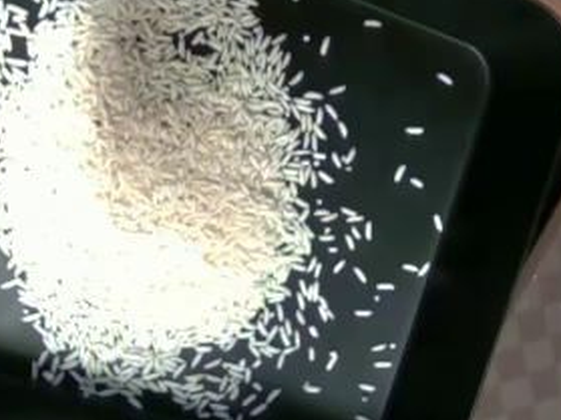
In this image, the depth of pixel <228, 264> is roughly 24 centimeters.
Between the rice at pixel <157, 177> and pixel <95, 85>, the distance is 4 centimeters.
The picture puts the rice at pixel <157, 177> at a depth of 23 centimeters.
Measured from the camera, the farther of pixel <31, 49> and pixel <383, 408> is pixel <383, 408>.
